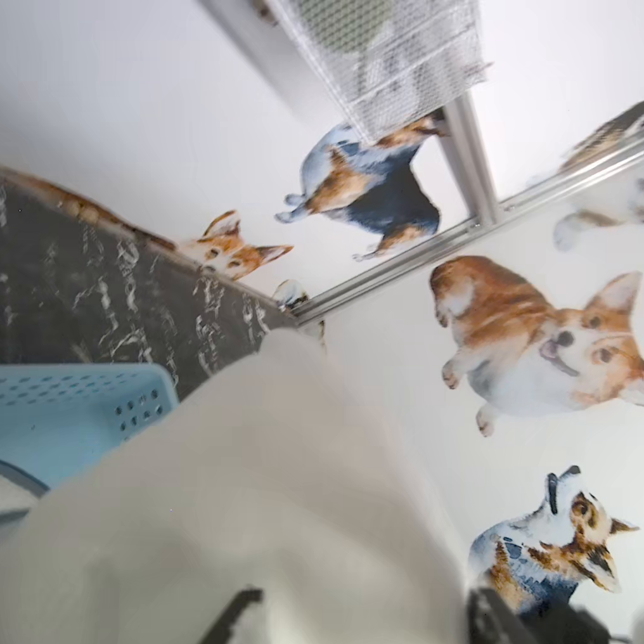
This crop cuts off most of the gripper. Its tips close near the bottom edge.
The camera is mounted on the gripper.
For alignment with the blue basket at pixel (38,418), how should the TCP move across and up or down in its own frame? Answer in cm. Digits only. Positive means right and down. -28.0, 10.8
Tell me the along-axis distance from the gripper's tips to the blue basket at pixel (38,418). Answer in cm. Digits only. 24.2
